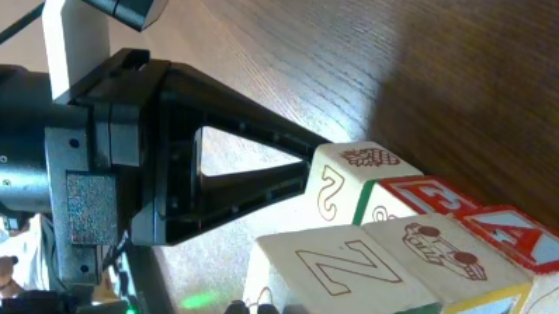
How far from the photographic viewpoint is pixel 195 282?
40.6cm

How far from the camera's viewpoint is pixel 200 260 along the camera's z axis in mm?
393

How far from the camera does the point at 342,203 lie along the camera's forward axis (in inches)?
6.55

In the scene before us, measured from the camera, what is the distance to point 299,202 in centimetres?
25.2

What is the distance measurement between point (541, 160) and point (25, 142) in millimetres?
167

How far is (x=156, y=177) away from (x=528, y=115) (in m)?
0.12

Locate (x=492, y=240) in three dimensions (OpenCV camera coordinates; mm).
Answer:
(56, 22, 124)

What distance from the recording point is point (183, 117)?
16.2cm

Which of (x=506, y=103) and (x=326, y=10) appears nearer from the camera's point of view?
(x=506, y=103)

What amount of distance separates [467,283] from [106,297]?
48.8cm

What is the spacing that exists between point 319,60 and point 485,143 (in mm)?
102

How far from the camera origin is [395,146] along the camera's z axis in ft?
0.62

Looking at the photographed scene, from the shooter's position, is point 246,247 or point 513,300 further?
point 246,247

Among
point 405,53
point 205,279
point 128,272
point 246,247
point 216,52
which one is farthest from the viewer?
point 128,272

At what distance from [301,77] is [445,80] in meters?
0.09

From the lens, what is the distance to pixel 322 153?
6.97 inches

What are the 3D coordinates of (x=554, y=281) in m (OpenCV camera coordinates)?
(0.069, 0.031, 0.118)

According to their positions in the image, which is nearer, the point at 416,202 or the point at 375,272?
the point at 375,272

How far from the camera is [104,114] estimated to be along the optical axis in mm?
133

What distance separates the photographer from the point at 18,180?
0.16 m

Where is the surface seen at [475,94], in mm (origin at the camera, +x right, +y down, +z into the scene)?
(66, -21, 158)

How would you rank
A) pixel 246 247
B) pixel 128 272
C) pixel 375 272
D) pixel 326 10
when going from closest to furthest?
pixel 375 272, pixel 326 10, pixel 246 247, pixel 128 272

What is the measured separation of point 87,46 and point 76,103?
0.094 feet
